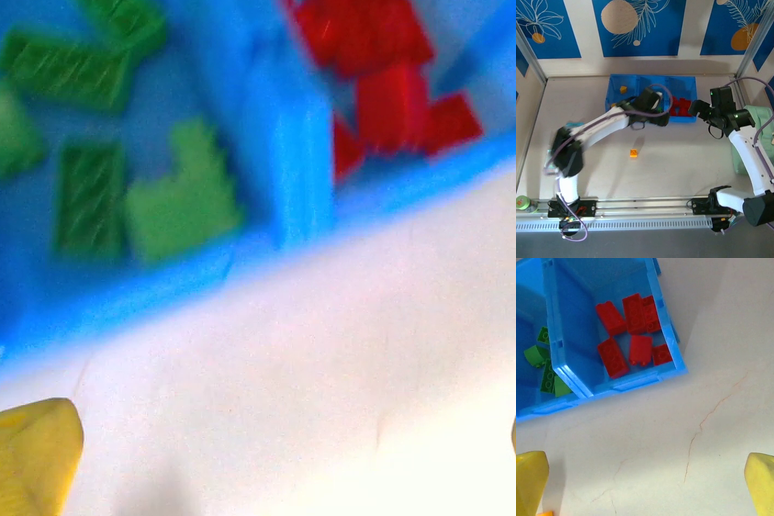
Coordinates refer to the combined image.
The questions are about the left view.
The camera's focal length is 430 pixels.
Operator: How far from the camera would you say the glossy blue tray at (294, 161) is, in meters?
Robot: 0.168 m.
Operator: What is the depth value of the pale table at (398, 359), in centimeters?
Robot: 25.2 cm.
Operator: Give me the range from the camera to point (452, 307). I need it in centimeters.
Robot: 26.1 cm.
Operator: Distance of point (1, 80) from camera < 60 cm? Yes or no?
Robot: Yes.
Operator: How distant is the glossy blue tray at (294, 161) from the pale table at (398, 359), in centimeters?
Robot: 14.7 cm.
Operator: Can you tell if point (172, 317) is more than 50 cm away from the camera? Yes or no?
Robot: No.
